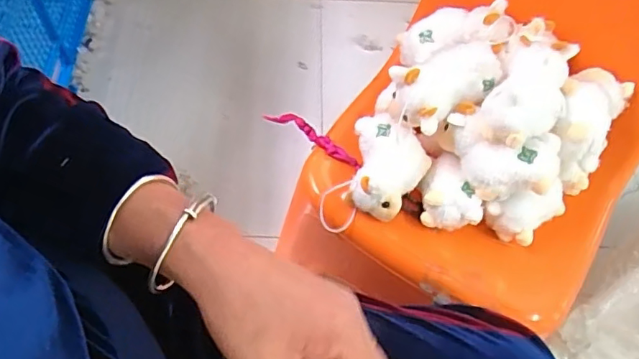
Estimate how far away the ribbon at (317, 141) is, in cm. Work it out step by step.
Edge pixels: (267, 115), (358, 168)
Real span: about 12.6 cm
Apparent span = sqrt((358 - 267)^2 + (168 - 115)^2) = 105 px
Focal length: about 520 px
Depth = focal length * real span / apparent span = 520 * 12.6 / 105 = 62.4 cm
